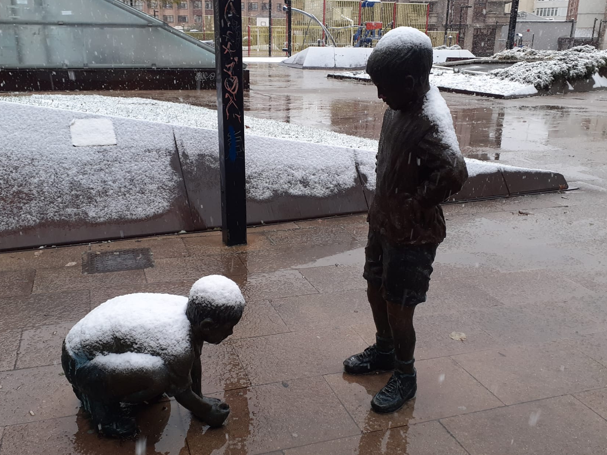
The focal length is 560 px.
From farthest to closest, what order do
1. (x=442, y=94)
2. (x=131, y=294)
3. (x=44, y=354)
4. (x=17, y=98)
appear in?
(x=442, y=94), (x=17, y=98), (x=44, y=354), (x=131, y=294)

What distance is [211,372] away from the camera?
3.04 meters

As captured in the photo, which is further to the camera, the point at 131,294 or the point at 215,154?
the point at 215,154

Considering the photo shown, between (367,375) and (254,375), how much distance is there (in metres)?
0.63

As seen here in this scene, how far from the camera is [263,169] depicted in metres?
5.75

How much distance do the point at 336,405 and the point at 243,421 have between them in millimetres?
489

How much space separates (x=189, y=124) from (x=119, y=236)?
88.7 inches

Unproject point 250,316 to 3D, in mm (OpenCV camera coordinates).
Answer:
(-356, 601, 3725)

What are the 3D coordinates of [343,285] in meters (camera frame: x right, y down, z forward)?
(0.31, 0.45, 4.28)

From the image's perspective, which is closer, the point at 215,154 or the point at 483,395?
the point at 483,395

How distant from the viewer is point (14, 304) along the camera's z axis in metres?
3.78

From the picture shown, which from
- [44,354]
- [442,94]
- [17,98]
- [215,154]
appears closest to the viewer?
[44,354]

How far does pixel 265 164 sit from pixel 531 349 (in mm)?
3271

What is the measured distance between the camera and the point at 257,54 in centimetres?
4537

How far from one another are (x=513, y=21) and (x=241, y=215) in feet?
86.0

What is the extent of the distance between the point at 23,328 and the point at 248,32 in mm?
41864

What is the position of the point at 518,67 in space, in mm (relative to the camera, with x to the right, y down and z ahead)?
(8329, -6188, 22072)

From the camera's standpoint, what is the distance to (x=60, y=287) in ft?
13.4

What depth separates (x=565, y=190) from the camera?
7.24 meters

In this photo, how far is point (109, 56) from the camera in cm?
1426

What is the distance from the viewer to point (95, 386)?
7.52ft

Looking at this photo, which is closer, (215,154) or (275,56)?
(215,154)

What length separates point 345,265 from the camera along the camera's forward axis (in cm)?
470
